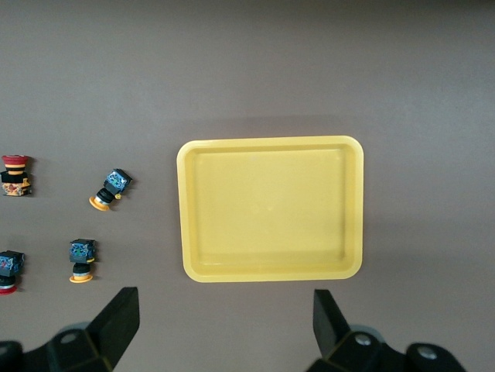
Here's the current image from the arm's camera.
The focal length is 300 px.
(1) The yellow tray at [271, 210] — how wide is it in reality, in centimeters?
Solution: Maybe 33.5 centimeters.
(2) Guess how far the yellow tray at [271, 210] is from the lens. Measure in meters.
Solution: Somewhere near 0.574 meters.
